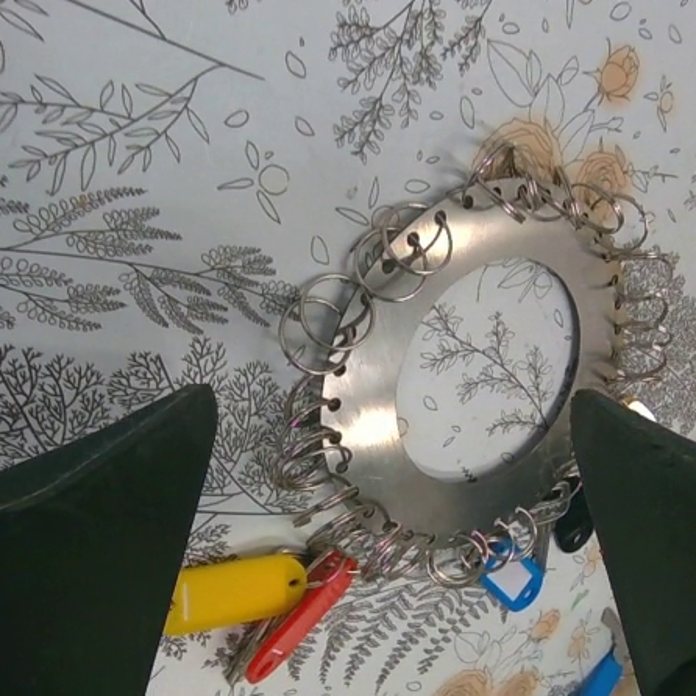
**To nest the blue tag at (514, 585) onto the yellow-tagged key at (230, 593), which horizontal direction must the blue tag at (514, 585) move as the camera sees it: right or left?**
left

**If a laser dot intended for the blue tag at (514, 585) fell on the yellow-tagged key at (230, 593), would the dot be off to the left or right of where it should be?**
left

